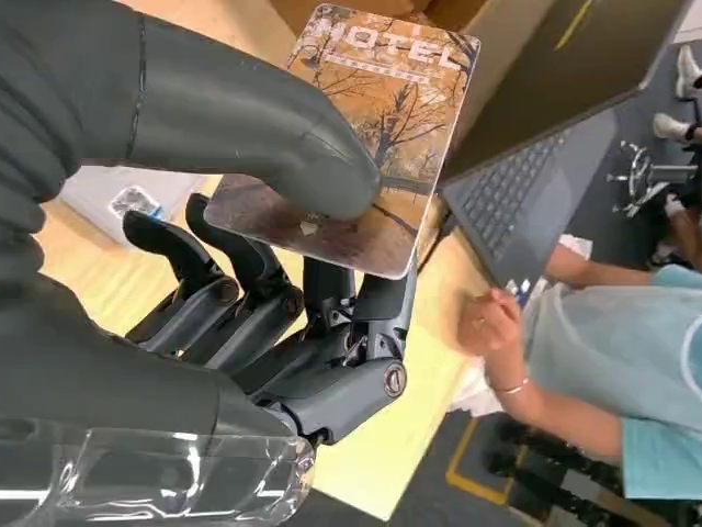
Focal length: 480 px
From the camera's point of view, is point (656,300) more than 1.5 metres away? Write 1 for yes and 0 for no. 0
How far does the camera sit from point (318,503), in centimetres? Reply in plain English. The distance from the camera to point (318,503) is 153.4 centimetres.
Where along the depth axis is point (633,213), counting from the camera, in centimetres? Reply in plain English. From the viewpoint of this photo, point (633,213) is 269.6 centimetres away.
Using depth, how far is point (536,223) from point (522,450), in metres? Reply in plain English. Going straight from point (536,223) to point (522,450) covers 1.950 metres.
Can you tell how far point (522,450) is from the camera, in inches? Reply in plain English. Point (522,450) sits 87.9 inches from the camera.
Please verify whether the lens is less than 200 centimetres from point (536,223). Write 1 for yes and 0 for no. 1
